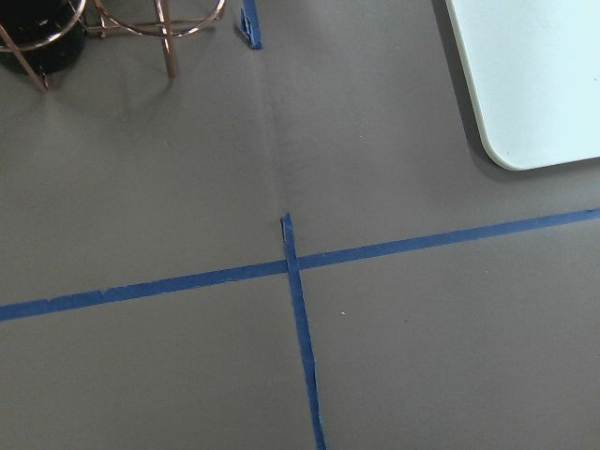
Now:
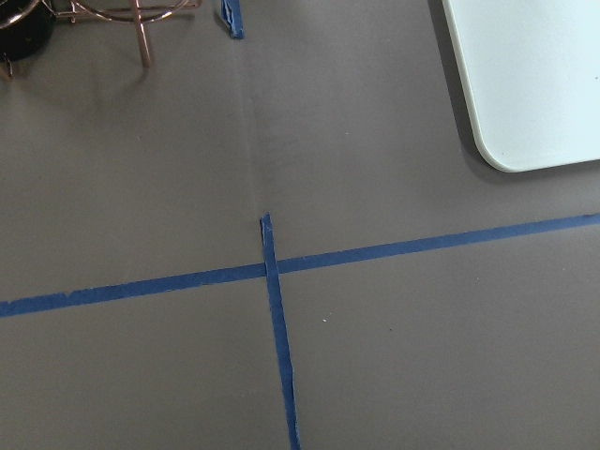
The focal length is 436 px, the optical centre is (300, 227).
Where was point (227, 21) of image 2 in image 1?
[246, 32]
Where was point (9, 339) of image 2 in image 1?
[51, 335]
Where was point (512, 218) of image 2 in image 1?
[518, 214]
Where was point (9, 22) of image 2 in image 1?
[49, 40]
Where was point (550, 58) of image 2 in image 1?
[551, 61]
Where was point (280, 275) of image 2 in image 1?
[301, 271]
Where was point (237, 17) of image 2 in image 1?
[256, 29]
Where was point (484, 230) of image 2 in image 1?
[491, 226]
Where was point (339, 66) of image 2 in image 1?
[352, 72]
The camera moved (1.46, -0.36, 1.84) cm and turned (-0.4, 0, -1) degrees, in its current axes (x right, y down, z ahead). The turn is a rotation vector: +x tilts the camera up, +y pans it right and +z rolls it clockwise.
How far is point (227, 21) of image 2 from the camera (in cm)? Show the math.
Match in image 1: (246, 32)
Lens distortion: small
Without the rotation = (246, 32) rotated by (0.4, 0, 1) degrees = (249, 27)
Shift in x = 249 - 227 = 22 px
Pixels from centre = 249 - 300 = -51 px
Depth = (focal length * move right - pixels from centre * move ahead) / shift = (436 * 1.46 - (-51) * 1.84) / 22 = (636.56 - (-93.84)) / 22 = 730.4 / 22 = 33.2 cm
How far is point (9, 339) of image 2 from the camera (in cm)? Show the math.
Match in image 1: (51, 335)
Lens distortion: small
Without the rotation = (51, 335) rotated by (0.4, 0, 1) degrees = (50, 327)
Shift in x = 50 - 9 = 41 px
Pixels from centre = 50 - 300 = -250 px
Depth = (focal length * move right - pixels from centre * move ahead) / shift = (436 * 1.46 - (-250) * 1.84) / 41 = (636.56 - (-460)) / 41 = 1096.56 / 41 = 26.7 cm
